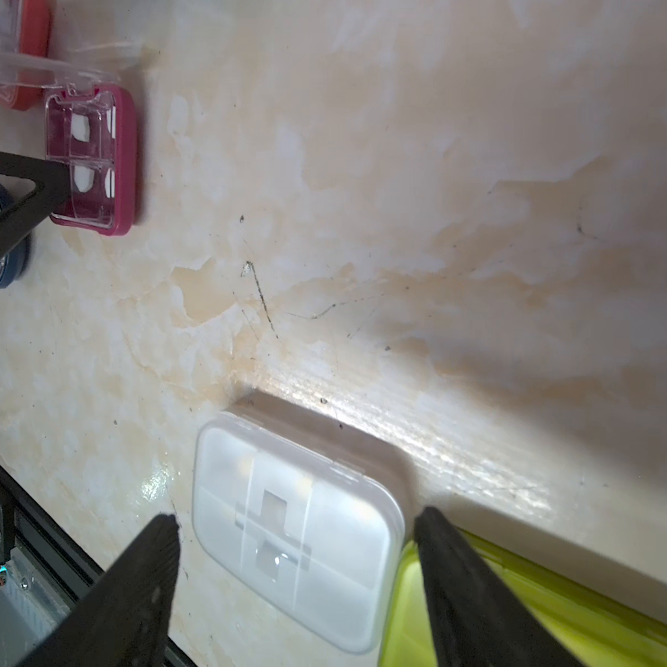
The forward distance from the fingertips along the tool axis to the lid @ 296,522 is 0.04 meters.
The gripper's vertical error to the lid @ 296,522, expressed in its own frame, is 0.05 meters down.
